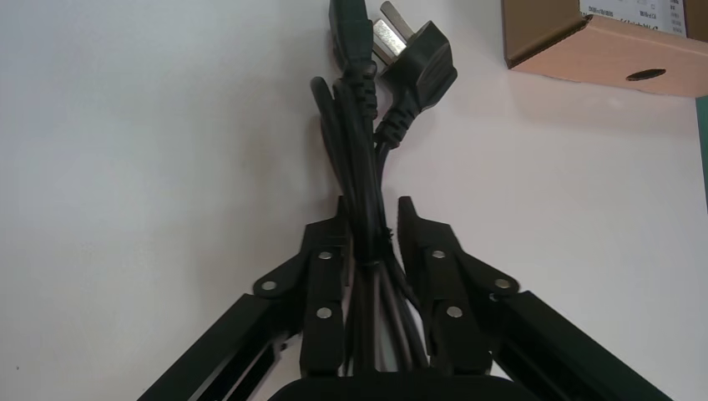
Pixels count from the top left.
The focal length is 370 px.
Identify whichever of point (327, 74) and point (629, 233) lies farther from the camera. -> Point (629, 233)
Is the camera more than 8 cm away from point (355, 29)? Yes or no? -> Yes
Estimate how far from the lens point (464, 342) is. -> 7.7 cm
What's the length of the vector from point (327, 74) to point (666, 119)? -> 26.1 cm
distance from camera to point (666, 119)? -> 26.5 cm
